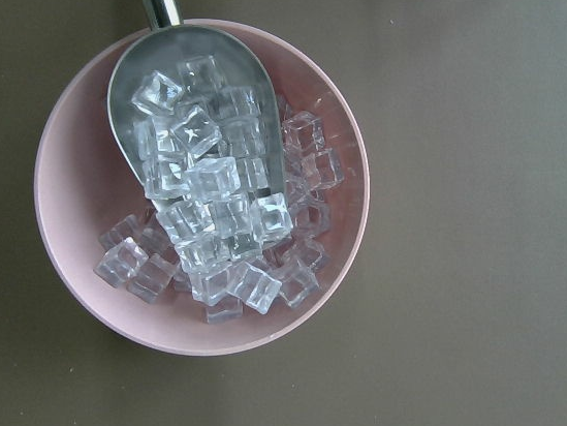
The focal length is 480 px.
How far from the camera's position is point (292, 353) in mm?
379

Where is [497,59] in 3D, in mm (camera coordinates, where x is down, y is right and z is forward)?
(-121, 169, 374)

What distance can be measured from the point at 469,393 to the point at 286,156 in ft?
0.784

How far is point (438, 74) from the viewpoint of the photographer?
0.375 meters

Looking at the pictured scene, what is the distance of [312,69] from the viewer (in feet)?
0.925

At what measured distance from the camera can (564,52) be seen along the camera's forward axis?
37.3 centimetres

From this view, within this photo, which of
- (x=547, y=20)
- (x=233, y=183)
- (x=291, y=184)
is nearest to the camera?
(x=233, y=183)

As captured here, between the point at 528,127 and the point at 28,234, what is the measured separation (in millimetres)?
405

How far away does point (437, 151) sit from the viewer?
37.5cm

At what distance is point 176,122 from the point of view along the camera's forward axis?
28.6cm

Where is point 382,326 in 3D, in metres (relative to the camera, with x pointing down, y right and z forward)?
(0.090, 0.079, 0.377)

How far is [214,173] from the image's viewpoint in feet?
0.918

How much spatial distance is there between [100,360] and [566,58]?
440 mm

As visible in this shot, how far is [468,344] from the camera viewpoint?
0.376 m

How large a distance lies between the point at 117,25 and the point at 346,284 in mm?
274

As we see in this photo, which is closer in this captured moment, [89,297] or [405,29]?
[89,297]

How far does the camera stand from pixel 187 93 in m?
0.288

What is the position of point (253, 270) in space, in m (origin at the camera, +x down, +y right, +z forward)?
(0.035, -0.018, 0.289)

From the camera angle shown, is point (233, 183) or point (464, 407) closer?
point (233, 183)

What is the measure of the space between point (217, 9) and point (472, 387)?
1.184 ft

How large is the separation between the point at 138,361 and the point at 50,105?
215 mm

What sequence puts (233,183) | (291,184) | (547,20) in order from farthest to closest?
1. (547,20)
2. (291,184)
3. (233,183)

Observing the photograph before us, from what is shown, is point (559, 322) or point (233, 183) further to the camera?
point (559, 322)
